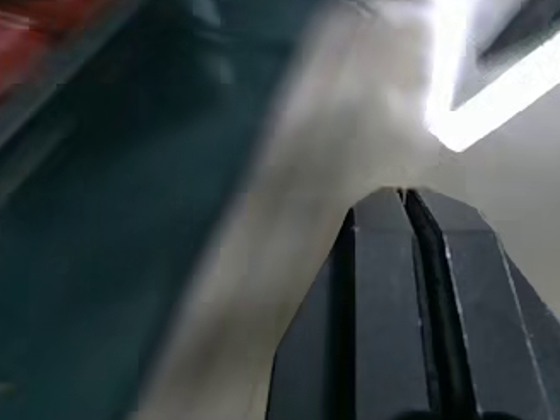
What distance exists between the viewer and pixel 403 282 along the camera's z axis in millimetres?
69

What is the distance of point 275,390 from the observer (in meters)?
0.06

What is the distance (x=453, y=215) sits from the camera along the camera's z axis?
79 mm

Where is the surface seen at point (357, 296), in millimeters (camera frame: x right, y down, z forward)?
(8, 9, 67)

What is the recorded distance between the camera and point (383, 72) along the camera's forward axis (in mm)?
264

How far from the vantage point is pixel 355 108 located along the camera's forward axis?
25.6cm

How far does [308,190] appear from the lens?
0.732ft

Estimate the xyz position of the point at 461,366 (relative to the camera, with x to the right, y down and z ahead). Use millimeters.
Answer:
(17, 14, 61)

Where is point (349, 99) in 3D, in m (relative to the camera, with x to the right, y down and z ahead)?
(0.027, -0.043, 0.260)

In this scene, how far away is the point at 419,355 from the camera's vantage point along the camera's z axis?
6.2 centimetres

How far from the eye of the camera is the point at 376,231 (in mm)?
77

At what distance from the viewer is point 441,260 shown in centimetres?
7.2
